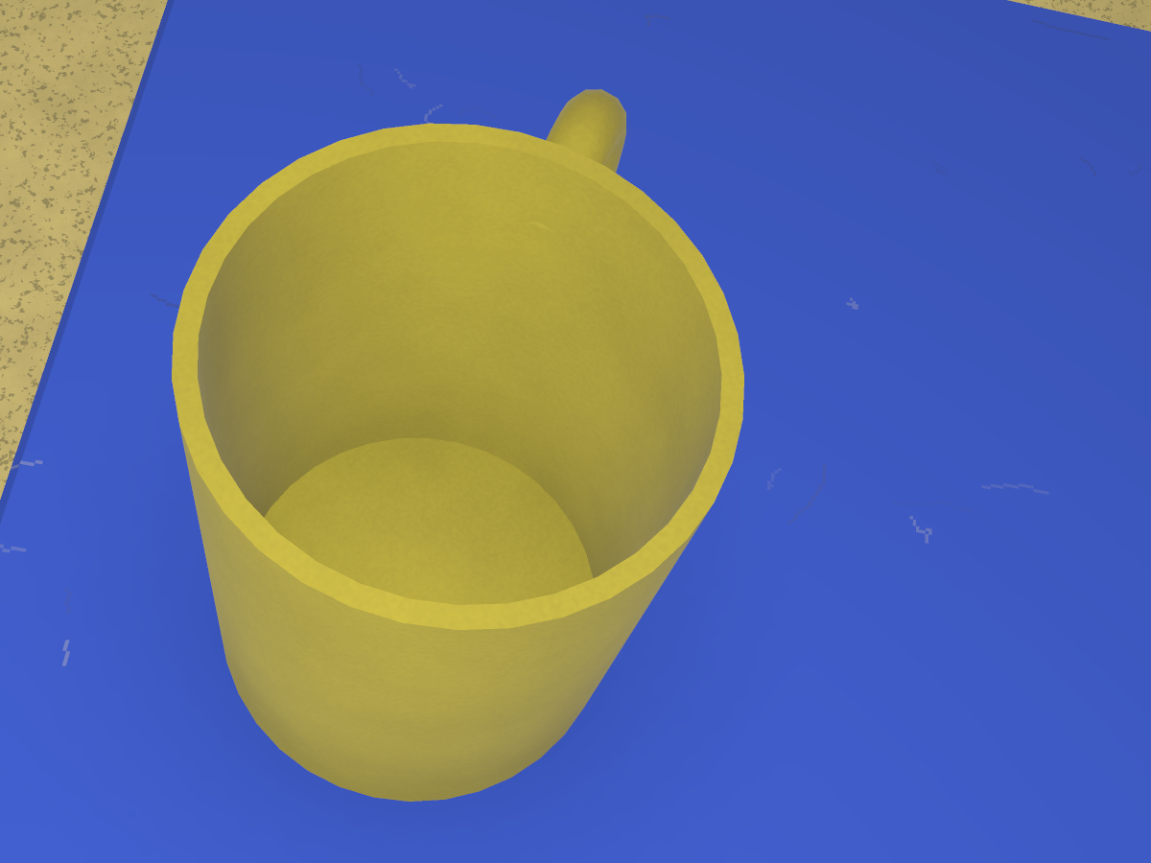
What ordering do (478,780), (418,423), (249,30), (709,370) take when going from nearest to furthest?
(709,370) → (478,780) → (418,423) → (249,30)

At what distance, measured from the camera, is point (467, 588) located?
0.266 meters

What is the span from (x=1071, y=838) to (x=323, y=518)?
15.1 centimetres

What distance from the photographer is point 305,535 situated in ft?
0.869

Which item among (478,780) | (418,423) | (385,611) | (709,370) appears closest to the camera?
(385,611)

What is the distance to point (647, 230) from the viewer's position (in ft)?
0.637

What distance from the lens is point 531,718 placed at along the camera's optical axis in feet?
0.704

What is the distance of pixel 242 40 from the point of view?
0.316m

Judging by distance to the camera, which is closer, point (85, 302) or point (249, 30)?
point (85, 302)

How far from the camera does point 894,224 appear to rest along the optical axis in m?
0.323

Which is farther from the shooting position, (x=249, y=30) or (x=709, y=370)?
(x=249, y=30)

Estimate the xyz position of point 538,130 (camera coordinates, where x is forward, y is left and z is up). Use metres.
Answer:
(0.318, 0.008, 0.067)

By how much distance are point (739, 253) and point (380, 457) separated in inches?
3.68

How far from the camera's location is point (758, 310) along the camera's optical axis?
12.09 inches

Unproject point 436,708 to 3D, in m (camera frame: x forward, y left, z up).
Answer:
(0.195, 0.019, -0.038)

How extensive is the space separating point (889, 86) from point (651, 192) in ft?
0.226

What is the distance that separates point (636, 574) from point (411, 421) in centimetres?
10.8

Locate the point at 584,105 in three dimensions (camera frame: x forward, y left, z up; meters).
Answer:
(0.217, -0.001, 0.049)

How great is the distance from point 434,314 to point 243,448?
0.123 ft

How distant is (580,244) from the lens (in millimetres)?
208

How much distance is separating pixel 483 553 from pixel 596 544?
2.2 centimetres

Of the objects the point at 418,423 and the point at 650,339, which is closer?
the point at 650,339

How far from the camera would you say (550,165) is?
0.642 feet
